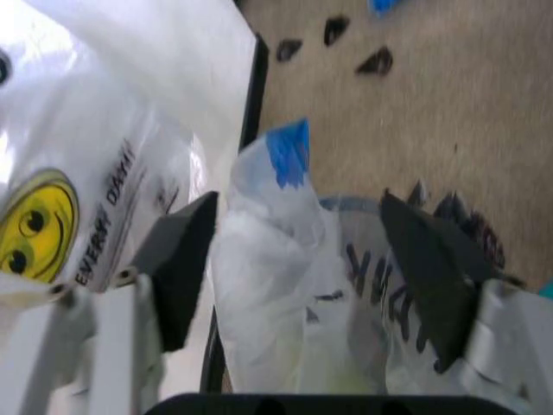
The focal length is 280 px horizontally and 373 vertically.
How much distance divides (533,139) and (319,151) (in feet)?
1.176

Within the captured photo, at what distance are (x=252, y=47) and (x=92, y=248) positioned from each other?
0.531 m

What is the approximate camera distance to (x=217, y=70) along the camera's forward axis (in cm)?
58.3

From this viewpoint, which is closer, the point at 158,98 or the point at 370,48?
the point at 158,98

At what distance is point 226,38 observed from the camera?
2.012ft

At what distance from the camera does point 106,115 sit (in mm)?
326

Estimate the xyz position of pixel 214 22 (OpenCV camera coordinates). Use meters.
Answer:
(-0.126, -0.293, 0.582)

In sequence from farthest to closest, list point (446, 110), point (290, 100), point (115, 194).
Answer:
1. point (290, 100)
2. point (446, 110)
3. point (115, 194)

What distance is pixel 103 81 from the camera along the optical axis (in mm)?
318

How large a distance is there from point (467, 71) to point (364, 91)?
0.624ft

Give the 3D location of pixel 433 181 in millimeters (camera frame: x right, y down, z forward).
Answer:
(262, -35, 461)

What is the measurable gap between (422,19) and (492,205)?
13.42 inches

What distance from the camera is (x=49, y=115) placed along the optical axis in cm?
28.5

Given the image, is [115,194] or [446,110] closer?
[115,194]

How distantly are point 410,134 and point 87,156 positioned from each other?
19.95 inches

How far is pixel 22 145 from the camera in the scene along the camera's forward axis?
0.901ft

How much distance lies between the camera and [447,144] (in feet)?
1.528

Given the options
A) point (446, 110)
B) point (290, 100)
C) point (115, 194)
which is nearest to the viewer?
point (115, 194)

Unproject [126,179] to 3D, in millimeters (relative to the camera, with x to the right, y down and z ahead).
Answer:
(-190, -29, 357)

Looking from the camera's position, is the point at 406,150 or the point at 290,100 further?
the point at 290,100

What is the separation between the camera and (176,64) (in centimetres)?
49.2

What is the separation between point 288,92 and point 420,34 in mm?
328

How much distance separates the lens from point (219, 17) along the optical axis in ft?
1.962
